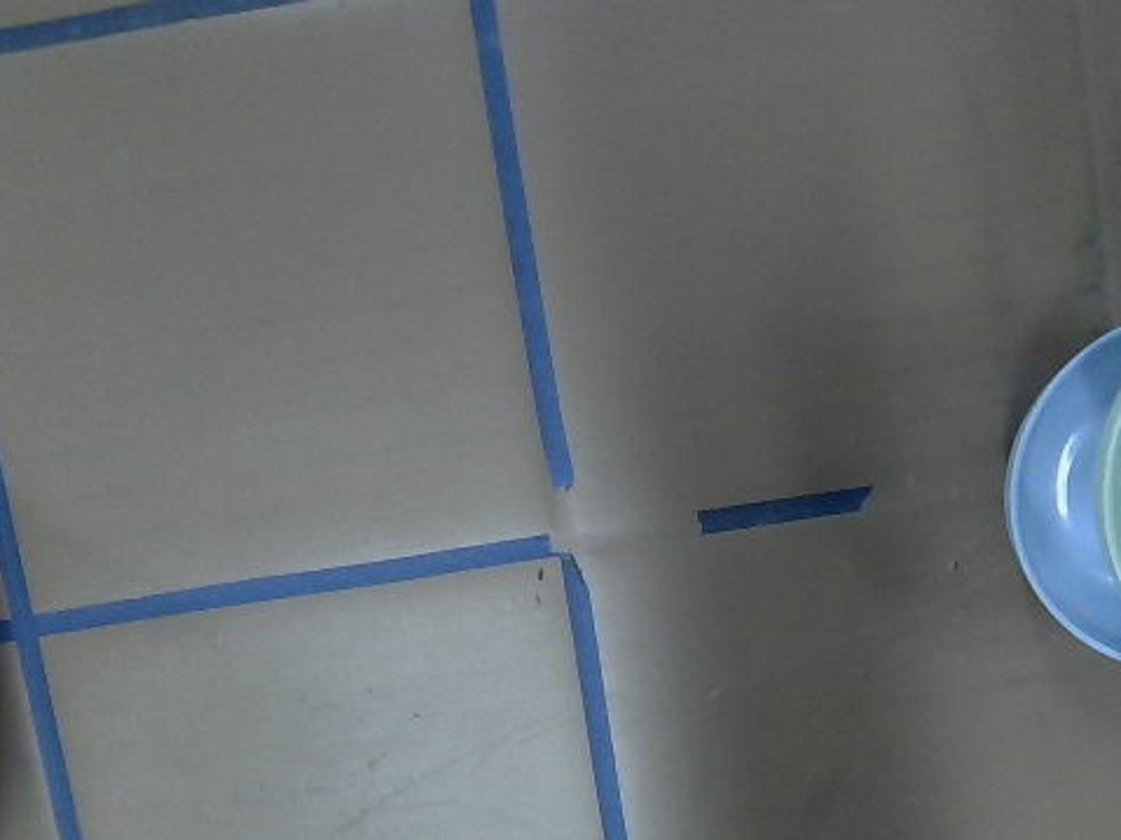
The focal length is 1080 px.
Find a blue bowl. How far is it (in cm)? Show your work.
Location: (1051, 469)
Edge pixels: (1093, 646), (1097, 341)
Size in pixels = √((1097 − 1093)² + (646 − 341)²) = 305 px
True size ≈ 11.3 cm
Distance = focal length × true size / size in pixels = 1080 × 11.3 / 305 = 40.0 cm
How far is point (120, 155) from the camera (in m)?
0.447
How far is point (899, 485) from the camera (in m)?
0.459
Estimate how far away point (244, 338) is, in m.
0.455
